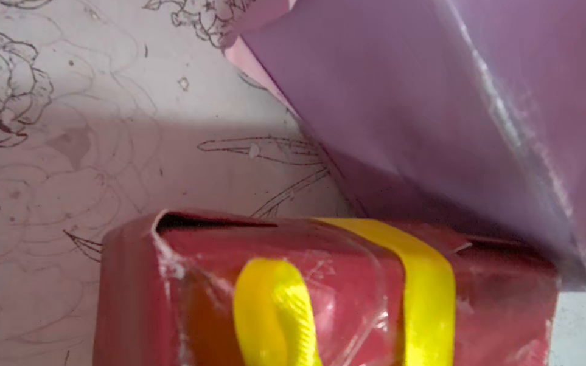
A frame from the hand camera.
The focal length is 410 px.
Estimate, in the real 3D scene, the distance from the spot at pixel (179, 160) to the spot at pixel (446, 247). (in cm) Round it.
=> 9
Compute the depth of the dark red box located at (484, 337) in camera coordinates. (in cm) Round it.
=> 12
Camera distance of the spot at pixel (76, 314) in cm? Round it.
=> 12
